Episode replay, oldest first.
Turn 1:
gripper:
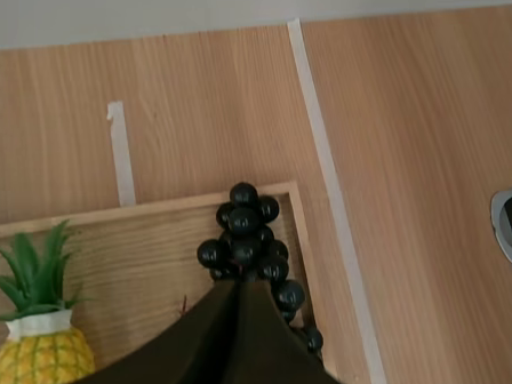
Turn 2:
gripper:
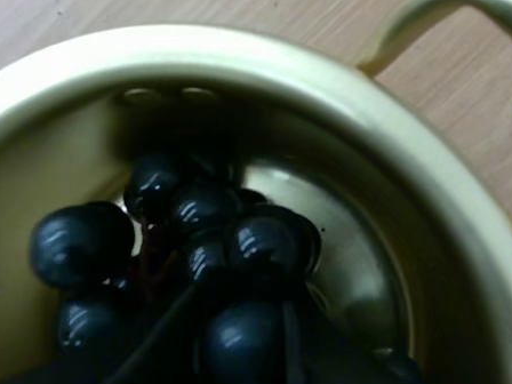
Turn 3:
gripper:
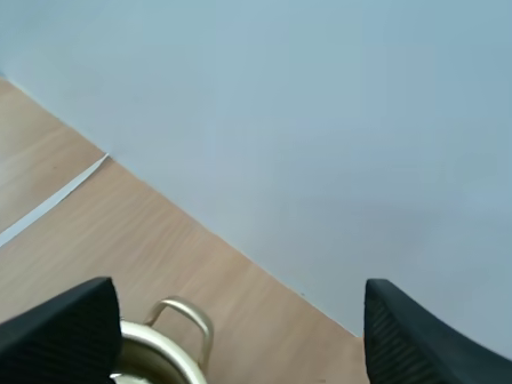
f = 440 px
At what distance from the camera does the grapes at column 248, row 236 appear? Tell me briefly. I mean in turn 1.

About 31.4 cm.

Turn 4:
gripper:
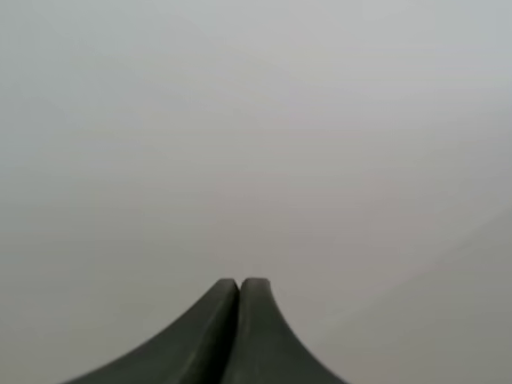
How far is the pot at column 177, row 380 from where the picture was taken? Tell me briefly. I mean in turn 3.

Approximately 32.4 cm.

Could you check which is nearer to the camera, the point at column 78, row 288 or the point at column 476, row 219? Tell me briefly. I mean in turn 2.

That would be the point at column 476, row 219.

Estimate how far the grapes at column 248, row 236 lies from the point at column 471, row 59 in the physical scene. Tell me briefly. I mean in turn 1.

It comes to 28.8 cm.

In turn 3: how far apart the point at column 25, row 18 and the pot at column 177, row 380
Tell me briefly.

approx 35.2 cm

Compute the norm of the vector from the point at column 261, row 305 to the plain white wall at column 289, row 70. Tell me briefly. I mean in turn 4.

approx 39.4 cm

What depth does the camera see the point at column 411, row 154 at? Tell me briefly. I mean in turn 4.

44.8 cm or so.

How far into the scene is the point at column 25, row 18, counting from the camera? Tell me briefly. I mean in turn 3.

42.5 cm from the camera.

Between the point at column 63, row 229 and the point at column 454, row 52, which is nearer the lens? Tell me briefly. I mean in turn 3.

The point at column 454, row 52 is the nearer one.

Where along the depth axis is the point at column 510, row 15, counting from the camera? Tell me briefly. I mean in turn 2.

6.3 cm or so.

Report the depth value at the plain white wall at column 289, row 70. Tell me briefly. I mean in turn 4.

46.1 cm, roughly.

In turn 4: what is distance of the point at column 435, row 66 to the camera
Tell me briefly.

Depth: 43.2 cm.

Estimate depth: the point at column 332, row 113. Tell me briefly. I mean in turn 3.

Somewhere near 25.5 cm.

